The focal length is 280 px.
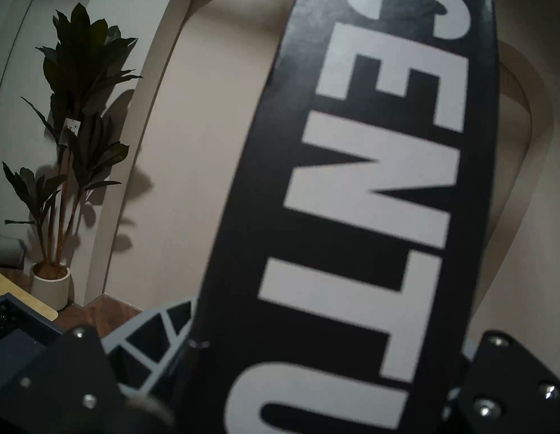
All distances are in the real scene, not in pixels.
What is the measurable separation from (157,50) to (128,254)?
1168 mm

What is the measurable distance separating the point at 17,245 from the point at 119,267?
2.095 feet

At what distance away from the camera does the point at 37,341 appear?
360 mm

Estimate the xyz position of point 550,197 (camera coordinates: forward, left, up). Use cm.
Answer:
(121.2, -144.3, 10.5)

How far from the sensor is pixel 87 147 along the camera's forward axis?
1.245 meters

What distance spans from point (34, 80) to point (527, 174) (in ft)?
9.905

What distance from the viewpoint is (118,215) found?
1589 millimetres

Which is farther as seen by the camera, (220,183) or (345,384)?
(220,183)

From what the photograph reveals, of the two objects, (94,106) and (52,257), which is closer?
(94,106)

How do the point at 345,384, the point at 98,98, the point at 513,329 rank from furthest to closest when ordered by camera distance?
the point at 513,329 > the point at 98,98 > the point at 345,384

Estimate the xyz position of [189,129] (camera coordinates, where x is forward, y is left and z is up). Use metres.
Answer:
(1.480, 0.497, 0.475)

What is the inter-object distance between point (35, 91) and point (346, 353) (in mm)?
2277

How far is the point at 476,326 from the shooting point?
4.470ft

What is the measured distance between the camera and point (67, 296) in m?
1.419

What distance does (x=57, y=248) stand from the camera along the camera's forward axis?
132.9 cm

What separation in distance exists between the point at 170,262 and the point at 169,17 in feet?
4.370

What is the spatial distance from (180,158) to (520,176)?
1.924 m

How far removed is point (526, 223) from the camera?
124.8 cm

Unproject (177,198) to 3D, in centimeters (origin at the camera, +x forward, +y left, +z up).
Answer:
(155.6, 58.6, 10.0)

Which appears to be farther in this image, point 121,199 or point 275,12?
point 121,199

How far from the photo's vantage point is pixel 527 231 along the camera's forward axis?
1.254 m

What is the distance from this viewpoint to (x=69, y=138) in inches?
45.67

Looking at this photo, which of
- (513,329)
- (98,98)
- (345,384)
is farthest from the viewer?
(513,329)
